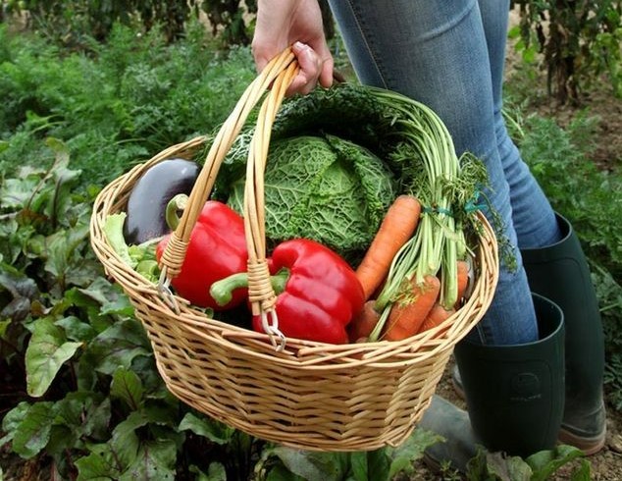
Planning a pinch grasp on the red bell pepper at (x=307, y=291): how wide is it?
It's about 95 mm across.
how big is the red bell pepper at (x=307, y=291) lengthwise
I make the red bell pepper at (x=307, y=291) about 143 mm.
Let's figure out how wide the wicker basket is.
Probably around 383 mm.
